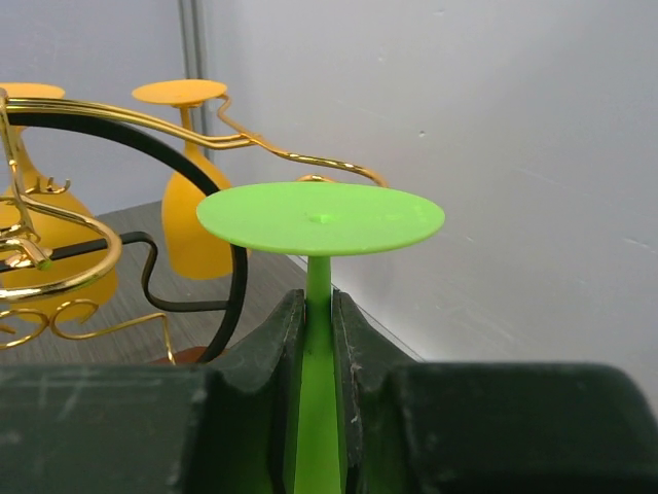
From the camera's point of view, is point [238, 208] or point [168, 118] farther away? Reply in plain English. In terms of distance to the camera, between point [168, 118] and point [238, 208] the larger belongs to point [168, 118].
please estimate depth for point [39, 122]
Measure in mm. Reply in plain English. The depth of point [39, 122] is 195 mm.
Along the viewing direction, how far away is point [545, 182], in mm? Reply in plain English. In this image, the depth of point [545, 182] is roughly 308 mm.
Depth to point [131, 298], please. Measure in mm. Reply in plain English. The scene depth at point [131, 298] is 503 mm.
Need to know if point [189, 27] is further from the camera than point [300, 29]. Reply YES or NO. YES.
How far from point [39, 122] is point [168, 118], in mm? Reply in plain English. A string stretched from point [168, 118] to point [39, 122] would measure 576 mm.
